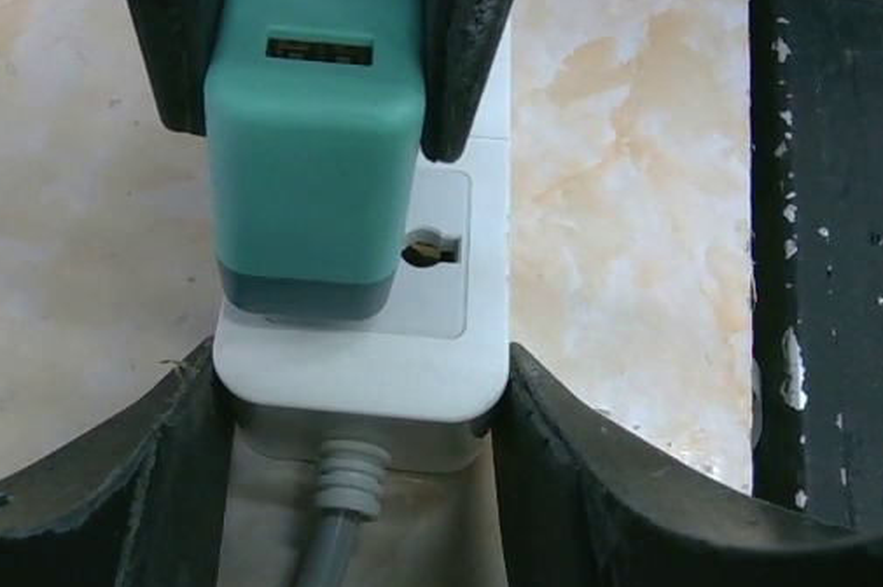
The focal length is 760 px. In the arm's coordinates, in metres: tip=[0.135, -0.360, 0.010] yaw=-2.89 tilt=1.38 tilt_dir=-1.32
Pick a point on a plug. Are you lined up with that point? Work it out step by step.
Plug: pixel (315, 89)
Going straight down, the gripper lands at: (362, 358)
Gap right in the image ≈ -0.006 m
Gap up in the image ≈ 0.001 m
Image right, in the arm's axes = (cos(yaw), sin(yaw)) = (cos(-2.89), sin(-2.89)) = (-0.969, -0.249)
Image up, in the arm's axes = (-sin(yaw), cos(yaw)) = (0.249, -0.969)
Move = gap right × image right + gap up × image up = -0.006 × (-0.969, -0.249) + 0.001 × (0.249, -0.969) = (0.006, 0.001) m
Target = tip + move = (0.135, -0.360) + (0.006, 0.001) = (0.141, -0.359) m
Distance to move = √(0.006² + 0.001²) = 0.006 m
Lined up (within 0.02 m)? 0.006 < 0.02, so yes
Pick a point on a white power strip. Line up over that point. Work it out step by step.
White power strip: pixel (389, 381)
Going straight down, the gripper lands at: (362, 358)
Gap right in the image ≈ 0.004 m
Gap up in the image ≈ -0.014 m
Image right, in the arm's axes = (cos(yaw), sin(yaw)) = (cos(-2.89), sin(-2.89)) = (-0.969, -0.249)
Image up, in the arm's axes = (-sin(yaw), cos(yaw)) = (0.249, -0.969)
Move = gap right × image right + gap up × image up = 0.004 × (-0.969, -0.249) + (-0.014) × (0.249, -0.969) = (-0.007, 0.013) m
Target = tip + move = (0.135, -0.360) + (-0.007, 0.013) = (0.128, -0.347) m
Distance to move = √((-0.007)² + 0.013²) = 0.015 m
Lined up before moving (within 0.02 m)? 0.015 < 0.02, so yes
